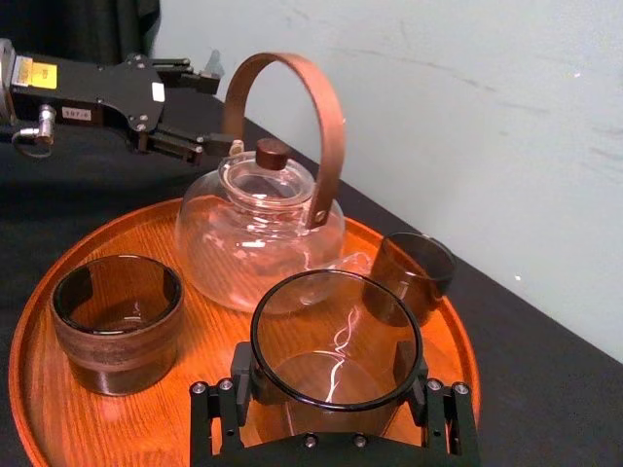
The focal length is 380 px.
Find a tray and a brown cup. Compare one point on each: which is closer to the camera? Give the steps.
Tray: at (70, 425), depth ≈ 21.2 cm
Brown cup: at (118, 304), depth ≈ 26.3 cm
Comparison: 21.2 < 26.3
Closer: tray
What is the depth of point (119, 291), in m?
0.26
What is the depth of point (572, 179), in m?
0.36
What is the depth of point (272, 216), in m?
0.28
